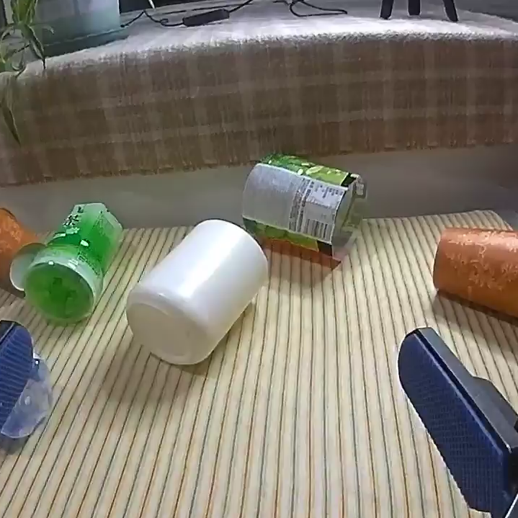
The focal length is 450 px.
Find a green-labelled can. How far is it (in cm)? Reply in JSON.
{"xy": [65, 274], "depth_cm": 33.8}
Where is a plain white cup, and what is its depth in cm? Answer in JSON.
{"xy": [198, 291], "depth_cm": 28.8}
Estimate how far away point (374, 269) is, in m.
0.376
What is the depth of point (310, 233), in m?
0.371
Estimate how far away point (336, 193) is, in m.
0.361
